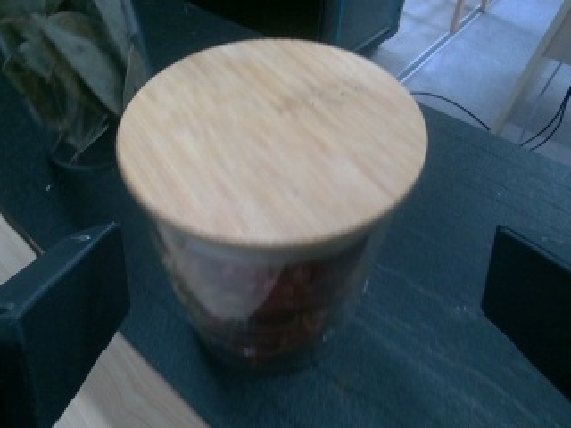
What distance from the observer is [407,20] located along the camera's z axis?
86.80 inches

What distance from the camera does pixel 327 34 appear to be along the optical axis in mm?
1597

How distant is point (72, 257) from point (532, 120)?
190.1 centimetres

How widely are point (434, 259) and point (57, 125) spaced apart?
0.171m

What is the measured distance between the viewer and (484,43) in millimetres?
2059

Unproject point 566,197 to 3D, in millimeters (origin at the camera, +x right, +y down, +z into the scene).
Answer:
(124, -7, 175)

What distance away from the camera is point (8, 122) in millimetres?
204

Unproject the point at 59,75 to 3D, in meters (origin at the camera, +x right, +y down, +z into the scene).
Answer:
(-0.087, -0.053, 0.145)

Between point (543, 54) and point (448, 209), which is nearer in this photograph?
point (448, 209)

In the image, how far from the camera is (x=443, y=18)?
2.222 metres

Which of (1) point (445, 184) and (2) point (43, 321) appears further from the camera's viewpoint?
(1) point (445, 184)

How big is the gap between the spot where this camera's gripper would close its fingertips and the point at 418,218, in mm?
81

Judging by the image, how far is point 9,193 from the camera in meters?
0.172

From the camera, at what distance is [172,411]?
0.305m

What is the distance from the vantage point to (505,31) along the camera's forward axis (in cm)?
214.1

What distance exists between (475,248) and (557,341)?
94mm

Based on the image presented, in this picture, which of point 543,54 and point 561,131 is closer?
point 543,54

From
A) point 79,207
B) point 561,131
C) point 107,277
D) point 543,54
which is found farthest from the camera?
point 561,131

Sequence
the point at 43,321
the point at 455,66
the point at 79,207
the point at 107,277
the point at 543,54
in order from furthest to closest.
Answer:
the point at 455,66 → the point at 543,54 → the point at 79,207 → the point at 107,277 → the point at 43,321

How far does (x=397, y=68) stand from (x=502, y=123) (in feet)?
1.994

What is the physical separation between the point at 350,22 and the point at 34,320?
1878mm

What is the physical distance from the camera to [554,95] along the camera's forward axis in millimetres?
1701

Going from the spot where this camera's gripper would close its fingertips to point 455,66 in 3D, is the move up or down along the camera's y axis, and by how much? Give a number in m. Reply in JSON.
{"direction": "up", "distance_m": 0.723}

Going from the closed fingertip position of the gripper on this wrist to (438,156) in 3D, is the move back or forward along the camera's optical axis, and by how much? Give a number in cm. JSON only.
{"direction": "forward", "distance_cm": 7.9}

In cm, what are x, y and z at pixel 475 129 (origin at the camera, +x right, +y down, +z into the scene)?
(9.8, -4.4, 20.3)

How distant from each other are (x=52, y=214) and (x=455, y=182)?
0.181 meters

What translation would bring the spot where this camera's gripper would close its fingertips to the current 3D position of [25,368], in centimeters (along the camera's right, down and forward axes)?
(-4.5, 1.7, -5.5)
